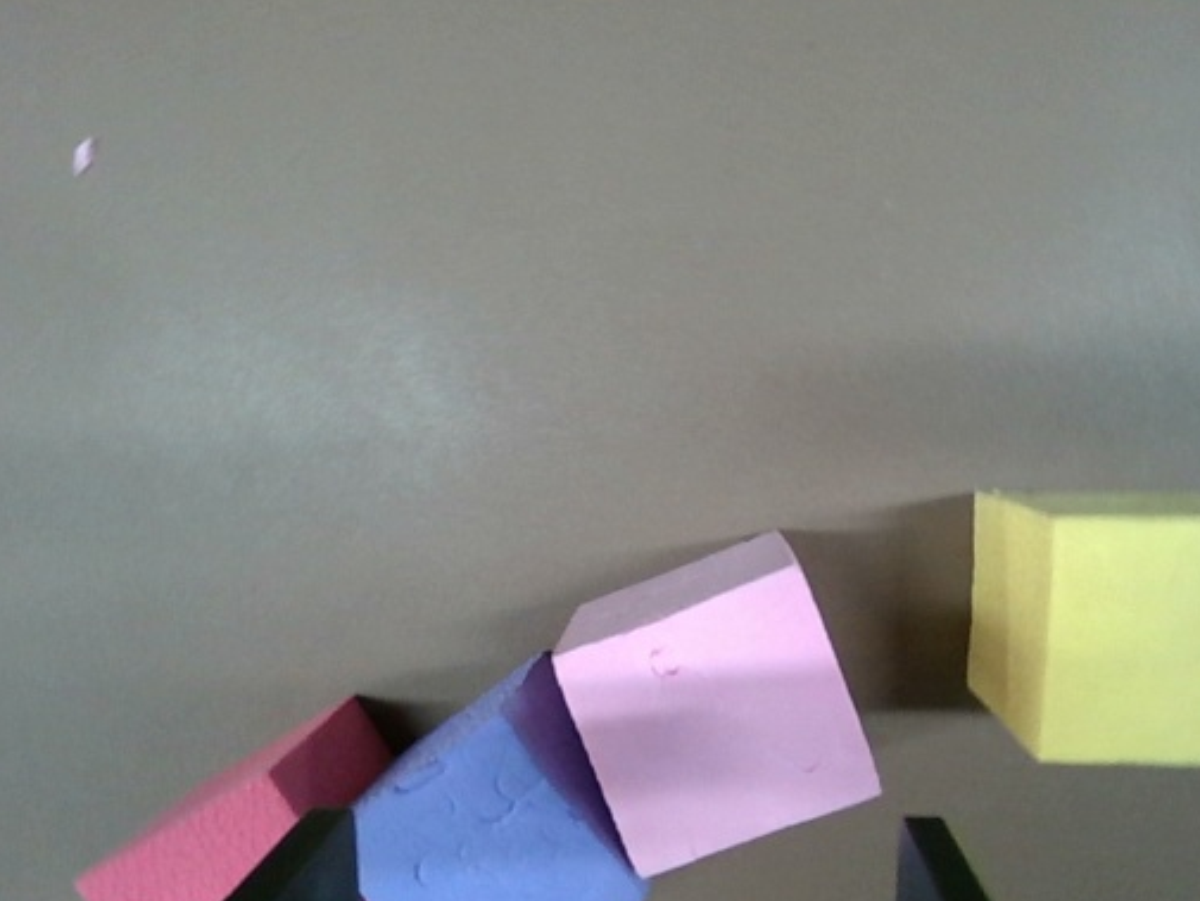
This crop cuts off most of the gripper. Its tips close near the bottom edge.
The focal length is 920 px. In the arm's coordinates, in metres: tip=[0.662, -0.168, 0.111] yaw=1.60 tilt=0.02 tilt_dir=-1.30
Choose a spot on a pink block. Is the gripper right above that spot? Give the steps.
Pink block: at (714, 714)
Where the gripper would land: (648, 755)
Error right in the image ≈ 0.016 m
Error up in the image ≈ 0.010 m
Image right, in the arm's axes = (cos(yaw), sin(yaw)) = (cos(1.60), sin(1.60)) = (-0.029, 1.000)
Image up, in the arm's axes = (-sin(yaw), cos(yaw)) = (-1.000, -0.029)
Move = error right * image right + error up * image up = 0.016 * (-0.029, 1.000) + 0.010 * (-1.000, -0.029) = (-0.010, 0.016) m
Target = tip + move = (0.662, -0.168) + (-0.010, 0.016) = (0.652, -0.152) m
Distance to move = sqrt((-0.010)^2 + 0.016^2) = 0.019 m
Lined up (within 0.02 m)? 0.019 < 0.02, so yes
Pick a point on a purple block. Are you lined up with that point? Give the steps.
Purple block: at (493, 864)
Where the gripper would land: (648, 755)
Error right in the image ≈ -0.039 m
Error up in the image ≈ -0.029 m
Image right, in the arm's axes = (cos(yaw), sin(yaw)) = (cos(1.60), sin(1.60)) = (-0.029, 1.000)
Image up, in the arm's axes = (-sin(yaw), cos(yaw)) = (-1.000, -0.029)
Move = error right * image right + error up * image up = -0.039 * (-0.029, 1.000) + (-0.029) * (-1.000, -0.029) = (0.030, -0.038) m
Target = tip + move = (0.662, -0.168) + (0.030, -0.038) = (0.692, -0.206) m
Distance to move = sqrt(0.030^2 + (-0.038)^2) = 0.048 m
Lined up (within 0.02 m)? 0.048 >= 0.02, so no
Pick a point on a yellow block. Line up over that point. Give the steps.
Yellow block: at (1141, 624)
Where the gripper would land: (648, 755)
Error right in the image ≈ 0.116 m
Error up in the image ≈ 0.031 m
Image right, in the arm's axes = (cos(yaw), sin(yaw)) = (cos(1.60), sin(1.60)) = (-0.029, 1.000)
Image up, in the arm's axes = (-sin(yaw), cos(yaw)) = (-1.000, -0.029)
Move = error right * image right + error up * image up = 0.116 * (-0.029, 1.000) + 0.031 * (-1.000, -0.029) = (-0.034, 0.115) m
Target = tip + move = (0.662, -0.168) + (-0.034, 0.115) = (0.628, -0.053) m
Distance to move = sqrt((-0.034)^2 + 0.115^2) = 0.120 m
Lined up already (within 0.02 m)? 0.120 >= 0.02, so no
